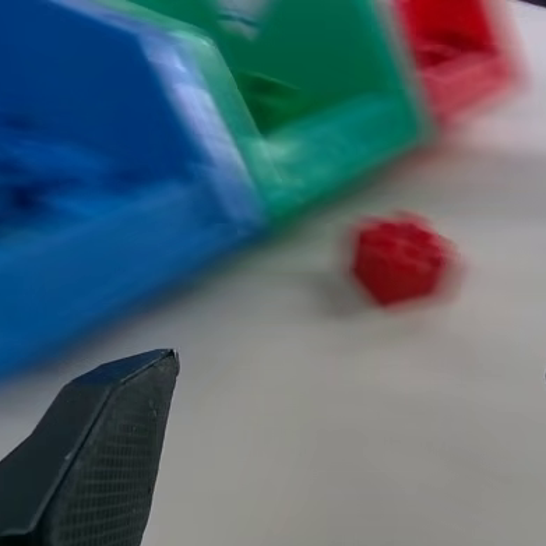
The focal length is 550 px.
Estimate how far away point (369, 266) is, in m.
0.21
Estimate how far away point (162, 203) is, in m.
0.17
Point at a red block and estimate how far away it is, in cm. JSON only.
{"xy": [400, 259], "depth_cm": 20.3}
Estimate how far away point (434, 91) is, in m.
0.27
